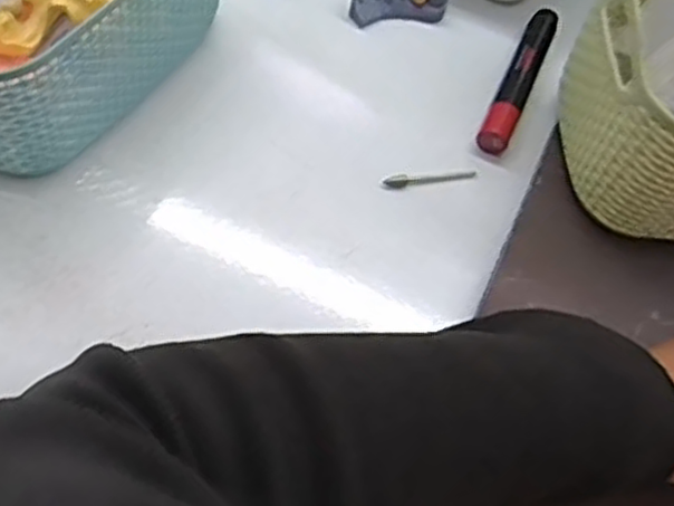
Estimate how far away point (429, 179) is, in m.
0.372
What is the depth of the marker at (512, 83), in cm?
39.3
